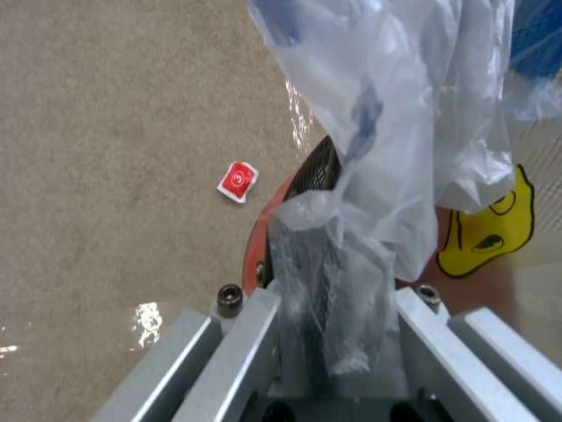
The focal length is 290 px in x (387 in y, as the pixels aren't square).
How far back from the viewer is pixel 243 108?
0.492m

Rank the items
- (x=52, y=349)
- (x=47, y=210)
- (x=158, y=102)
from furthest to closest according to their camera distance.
(x=158, y=102), (x=47, y=210), (x=52, y=349)

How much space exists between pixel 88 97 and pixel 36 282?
0.217 metres

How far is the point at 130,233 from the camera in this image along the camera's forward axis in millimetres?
402

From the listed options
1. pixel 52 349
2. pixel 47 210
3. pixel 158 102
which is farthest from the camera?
pixel 158 102

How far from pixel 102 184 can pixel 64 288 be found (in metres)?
0.114

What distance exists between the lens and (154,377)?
6.6 cm

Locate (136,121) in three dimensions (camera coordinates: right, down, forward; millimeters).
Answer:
(-227, -106, 448)

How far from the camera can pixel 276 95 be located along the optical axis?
0.514 metres

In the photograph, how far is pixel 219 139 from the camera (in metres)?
0.468

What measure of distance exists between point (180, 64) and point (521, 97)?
0.480m

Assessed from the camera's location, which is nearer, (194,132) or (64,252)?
(64,252)

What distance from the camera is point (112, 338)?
0.364m

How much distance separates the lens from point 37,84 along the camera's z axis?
0.433 m

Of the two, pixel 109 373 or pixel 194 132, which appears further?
pixel 194 132

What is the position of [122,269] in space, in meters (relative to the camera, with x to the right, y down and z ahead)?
(-0.215, 0.059, 0.387)

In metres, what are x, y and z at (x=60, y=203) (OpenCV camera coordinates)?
(-0.306, -0.009, 0.394)

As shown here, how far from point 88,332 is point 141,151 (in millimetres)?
201

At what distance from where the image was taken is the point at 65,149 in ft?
1.361

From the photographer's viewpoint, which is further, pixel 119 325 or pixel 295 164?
pixel 295 164

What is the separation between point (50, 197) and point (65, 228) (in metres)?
0.042

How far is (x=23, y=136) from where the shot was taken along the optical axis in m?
0.409

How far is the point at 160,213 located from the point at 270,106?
0.228m
